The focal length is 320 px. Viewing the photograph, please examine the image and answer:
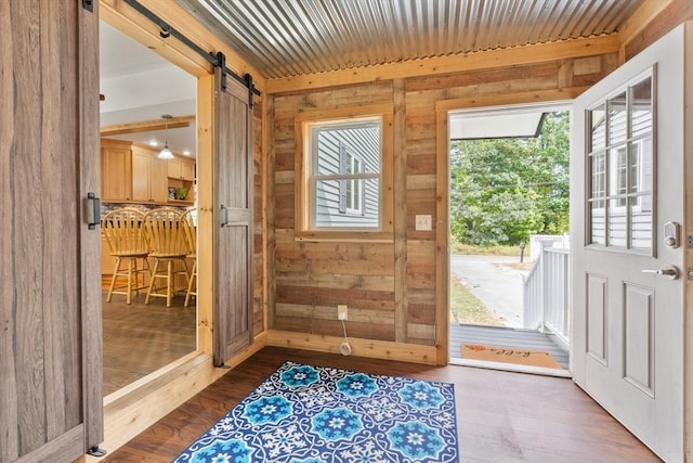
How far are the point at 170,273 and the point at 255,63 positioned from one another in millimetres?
2599

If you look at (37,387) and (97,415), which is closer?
(37,387)

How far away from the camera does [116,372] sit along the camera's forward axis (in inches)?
85.5

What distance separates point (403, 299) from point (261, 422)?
1435mm

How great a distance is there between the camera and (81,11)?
140 centimetres

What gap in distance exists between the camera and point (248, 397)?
212 cm

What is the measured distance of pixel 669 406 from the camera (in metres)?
1.52

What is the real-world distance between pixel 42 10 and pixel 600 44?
3269mm

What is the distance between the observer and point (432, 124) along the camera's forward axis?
2641 millimetres

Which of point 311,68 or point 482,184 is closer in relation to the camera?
point 311,68

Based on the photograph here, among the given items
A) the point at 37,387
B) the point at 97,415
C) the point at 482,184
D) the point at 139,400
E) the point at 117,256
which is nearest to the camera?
the point at 37,387

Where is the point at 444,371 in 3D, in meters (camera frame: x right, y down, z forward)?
(0.78, 1.12, 2.52)

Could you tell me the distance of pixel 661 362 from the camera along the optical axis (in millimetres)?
1579

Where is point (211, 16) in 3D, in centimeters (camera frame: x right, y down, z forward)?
(-90, -143, 210)

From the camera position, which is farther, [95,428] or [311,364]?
[311,364]

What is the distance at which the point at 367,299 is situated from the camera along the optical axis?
283 centimetres

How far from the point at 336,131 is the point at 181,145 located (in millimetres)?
4370

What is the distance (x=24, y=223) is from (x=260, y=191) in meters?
1.85

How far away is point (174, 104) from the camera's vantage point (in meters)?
3.46

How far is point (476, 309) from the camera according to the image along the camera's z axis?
516 centimetres

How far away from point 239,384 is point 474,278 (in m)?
5.79

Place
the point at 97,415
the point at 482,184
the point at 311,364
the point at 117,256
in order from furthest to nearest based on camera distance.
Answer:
1. the point at 482,184
2. the point at 117,256
3. the point at 311,364
4. the point at 97,415

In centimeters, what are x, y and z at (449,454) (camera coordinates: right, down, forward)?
(52, 112, 159)
